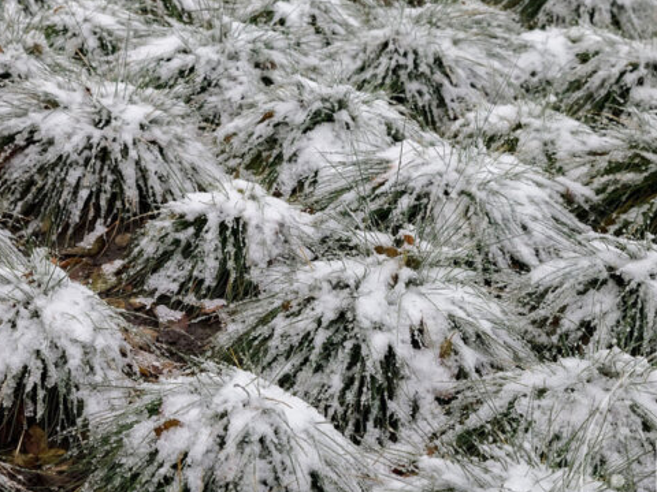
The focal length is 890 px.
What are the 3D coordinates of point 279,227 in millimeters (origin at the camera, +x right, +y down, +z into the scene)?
(-170, -65, 3045)

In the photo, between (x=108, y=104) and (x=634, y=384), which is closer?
(x=634, y=384)

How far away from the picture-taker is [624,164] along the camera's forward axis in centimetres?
351

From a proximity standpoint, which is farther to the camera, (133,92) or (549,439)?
(133,92)

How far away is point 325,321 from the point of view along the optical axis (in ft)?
8.56

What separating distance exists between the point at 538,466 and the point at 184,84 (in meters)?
2.19

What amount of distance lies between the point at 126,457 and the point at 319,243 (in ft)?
3.46

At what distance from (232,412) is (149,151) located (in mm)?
1298

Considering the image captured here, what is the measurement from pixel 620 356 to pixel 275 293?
39.2 inches

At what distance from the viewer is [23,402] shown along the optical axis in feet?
8.10

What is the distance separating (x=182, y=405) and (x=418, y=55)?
2.14 meters

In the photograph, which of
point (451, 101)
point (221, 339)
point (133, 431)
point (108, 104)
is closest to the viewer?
point (133, 431)

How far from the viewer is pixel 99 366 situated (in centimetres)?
252

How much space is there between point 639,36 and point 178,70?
2.27m

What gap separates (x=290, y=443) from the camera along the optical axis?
226cm

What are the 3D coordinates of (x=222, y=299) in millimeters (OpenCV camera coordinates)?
(-361, 182, 2980)

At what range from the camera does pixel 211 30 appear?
3940mm

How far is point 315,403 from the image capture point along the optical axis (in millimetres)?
2538

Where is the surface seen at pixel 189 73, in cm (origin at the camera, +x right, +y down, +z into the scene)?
(-60, -74, 373)

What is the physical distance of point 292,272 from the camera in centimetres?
283

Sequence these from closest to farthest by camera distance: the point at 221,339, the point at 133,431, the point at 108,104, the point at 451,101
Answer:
the point at 133,431 → the point at 221,339 → the point at 108,104 → the point at 451,101

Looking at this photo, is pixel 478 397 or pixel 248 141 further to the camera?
pixel 248 141

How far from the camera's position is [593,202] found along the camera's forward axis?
3.43m
